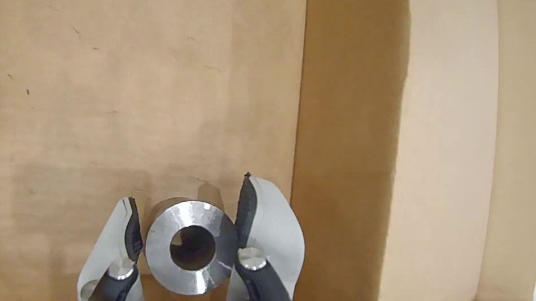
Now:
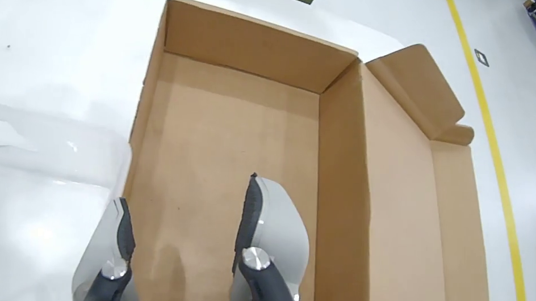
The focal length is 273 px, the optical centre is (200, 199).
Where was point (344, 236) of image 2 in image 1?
[345, 120]
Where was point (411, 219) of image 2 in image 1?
[471, 82]
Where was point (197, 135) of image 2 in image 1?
out of view
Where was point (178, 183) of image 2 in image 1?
[16, 46]
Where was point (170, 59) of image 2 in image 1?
out of view
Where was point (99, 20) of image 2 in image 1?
out of view
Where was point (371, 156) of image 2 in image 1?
out of view
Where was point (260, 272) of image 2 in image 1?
on the gripper
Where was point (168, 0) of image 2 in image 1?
out of view
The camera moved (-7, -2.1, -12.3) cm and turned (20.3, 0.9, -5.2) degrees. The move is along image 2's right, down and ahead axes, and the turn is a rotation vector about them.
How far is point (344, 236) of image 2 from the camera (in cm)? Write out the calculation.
Match in image 1: (345, 120)
Lens distortion: small
With the camera's turn undone = (345, 120) rotated by (-20.3, -0.9, 5.2) degrees = (337, 232)
Shift in x = 337 − 344 = -7 px, too small to triangulate
Estimated depth ≈ 25.7 cm
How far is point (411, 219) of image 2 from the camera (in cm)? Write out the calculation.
Match in image 1: (471, 82)
Lens distortion: too large to triangulate
Estimated depth ≈ 28.4 cm
